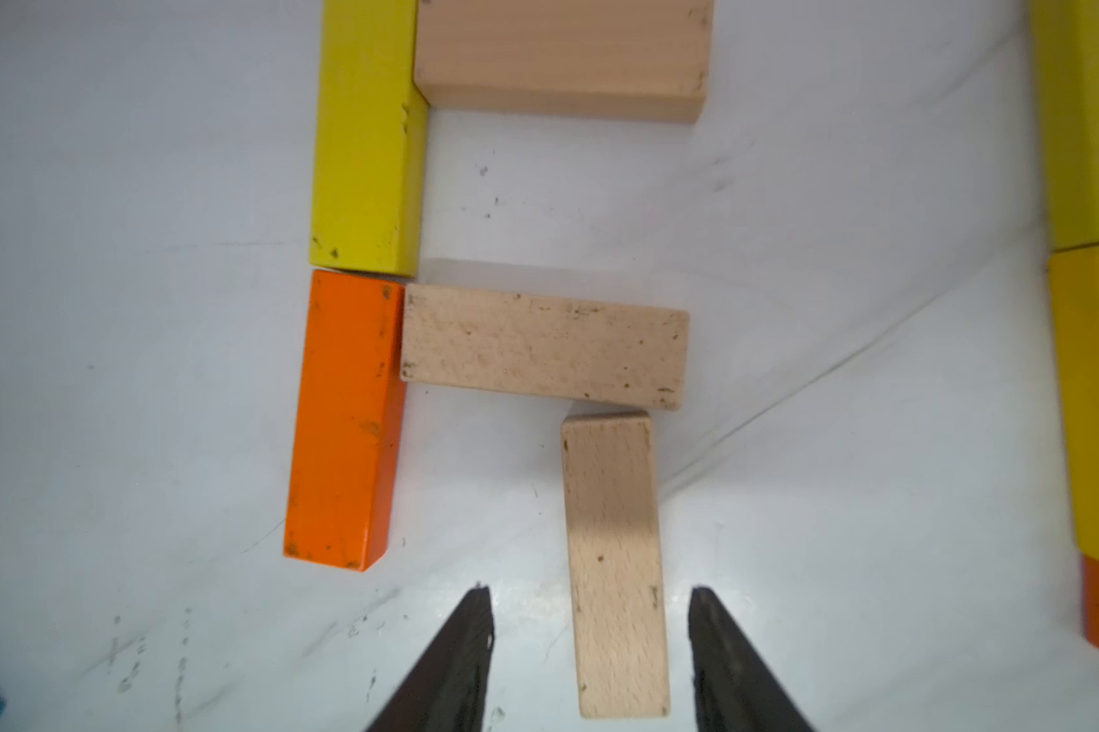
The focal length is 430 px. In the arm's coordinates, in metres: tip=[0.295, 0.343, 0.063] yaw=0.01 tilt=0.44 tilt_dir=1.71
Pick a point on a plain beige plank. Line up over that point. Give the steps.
Plain beige plank: at (607, 445)
Where the gripper would land: (596, 552)
Error right in the image ≈ 0.003 m
Error up in the image ≈ 0.030 m
Image right, in the arm's axes = (cos(yaw), sin(yaw)) = (cos(0.01), sin(0.01)) = (1.000, 0.010)
Image up, in the arm's axes = (-sin(yaw), cos(yaw)) = (-0.010, 1.000)
Move = error right × image right + error up × image up = 0.003 × (1.000, 0.010) + 0.030 × (-0.010, 1.000) = (0.003, 0.030) m
New position = tip + move = (0.295, 0.343) + (0.003, 0.030) = (0.298, 0.373) m
Distance to move = √(0.003² + 0.030²) = 0.030 m
Lined up to begin with (within 0.02 m)? 0.030 ≥ 0.02, so no
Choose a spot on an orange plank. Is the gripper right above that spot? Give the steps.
Orange plank: at (349, 417)
Where the gripper would land: (596, 552)
Error right in the image ≈ -0.075 m
Error up in the image ≈ 0.037 m
Image right, in the arm's axes = (cos(yaw), sin(yaw)) = (cos(0.01), sin(0.01)) = (1.000, 0.010)
Image up, in the arm's axes = (-sin(yaw), cos(yaw)) = (-0.010, 1.000)
Move = error right × image right + error up × image up = -0.075 × (1.000, 0.010) + 0.037 × (-0.010, 1.000) = (-0.075, 0.036) m
New position = tip + move = (0.295, 0.343) + (-0.075, 0.036) = (0.220, 0.379) m
Distance to move = √((-0.075)² + 0.036²) = 0.083 m
Lined up (within 0.02 m)? 0.083 ≥ 0.02, so no
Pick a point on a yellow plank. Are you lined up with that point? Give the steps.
Yellow plank: at (370, 103)
Where the gripper would land: (596, 552)
Error right in the image ≈ -0.066 m
Error up in the image ≈ 0.123 m
Image right, in the arm's axes = (cos(yaw), sin(yaw)) = (cos(0.01), sin(0.01)) = (1.000, 0.010)
Image up, in the arm's axes = (-sin(yaw), cos(yaw)) = (-0.010, 1.000)
Move = error right × image right + error up × image up = -0.066 × (1.000, 0.010) + 0.123 × (-0.010, 1.000) = (-0.067, 0.122) m
New position = tip + move = (0.295, 0.343) + (-0.067, 0.122) = (0.228, 0.465) m
Distance to move = √((-0.067)² + 0.122²) = 0.139 m
Lined up (within 0.02 m)? 0.139 ≥ 0.02, so no
